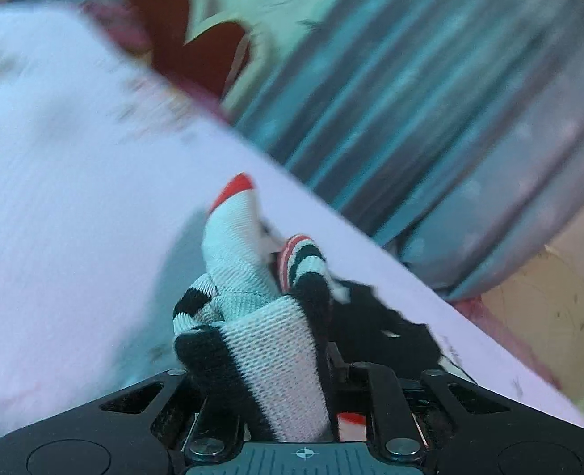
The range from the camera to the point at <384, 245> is 4.9 ft.
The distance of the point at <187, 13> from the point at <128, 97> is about 4.4 ft.
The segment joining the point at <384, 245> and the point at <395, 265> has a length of 3.3 ft.
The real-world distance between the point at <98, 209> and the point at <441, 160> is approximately 4.7 ft.
